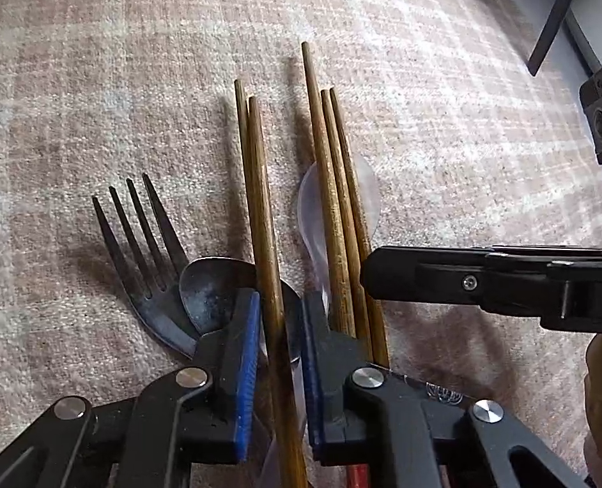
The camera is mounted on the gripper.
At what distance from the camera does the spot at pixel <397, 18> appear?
around 22.9 cm
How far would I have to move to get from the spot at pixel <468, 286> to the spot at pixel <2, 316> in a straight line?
around 15.2 cm
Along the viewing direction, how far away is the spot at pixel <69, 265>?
around 11.5 cm
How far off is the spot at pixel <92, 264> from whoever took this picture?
around 11.9 cm
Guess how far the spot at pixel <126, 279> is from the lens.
around 12.1 cm
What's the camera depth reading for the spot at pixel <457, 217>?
around 19.9 cm
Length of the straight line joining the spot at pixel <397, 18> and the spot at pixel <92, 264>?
around 23.7 cm
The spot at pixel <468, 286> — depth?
around 12.0 cm
